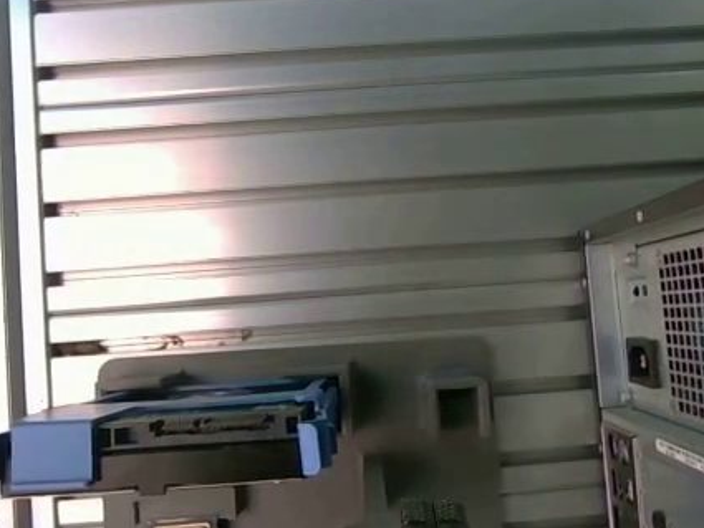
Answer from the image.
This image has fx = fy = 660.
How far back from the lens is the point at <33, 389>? The point at <33, 389> lies at roughly 37.5cm from the camera.
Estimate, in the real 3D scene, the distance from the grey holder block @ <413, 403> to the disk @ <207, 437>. Straight-line distance, the grey holder block @ <413, 403> to the disk @ <207, 437>: 17.0cm.
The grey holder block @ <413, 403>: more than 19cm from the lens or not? yep
